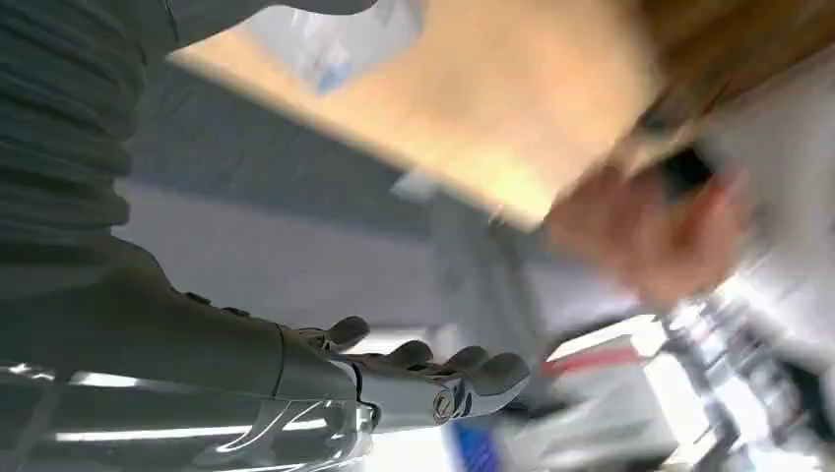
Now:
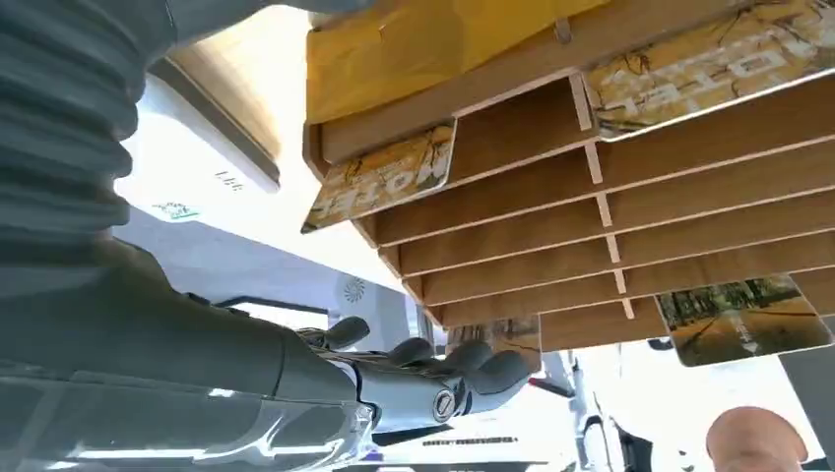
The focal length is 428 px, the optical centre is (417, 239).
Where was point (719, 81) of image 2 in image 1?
out of view
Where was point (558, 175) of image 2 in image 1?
out of view
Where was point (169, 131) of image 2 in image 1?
out of view
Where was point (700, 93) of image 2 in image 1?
out of view
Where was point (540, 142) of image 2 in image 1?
out of view
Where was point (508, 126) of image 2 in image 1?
out of view
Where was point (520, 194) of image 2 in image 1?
out of view
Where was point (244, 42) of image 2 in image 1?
out of view
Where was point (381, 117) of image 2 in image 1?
out of view
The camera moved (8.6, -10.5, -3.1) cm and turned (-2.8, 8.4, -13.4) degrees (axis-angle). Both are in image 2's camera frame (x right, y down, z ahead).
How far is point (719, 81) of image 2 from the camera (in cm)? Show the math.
In image 1: out of view, so can't triangulate
Depth ≈ 9.8 cm
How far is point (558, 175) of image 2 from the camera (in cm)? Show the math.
In image 1: out of view, so can't triangulate
Depth ≈ 17.3 cm
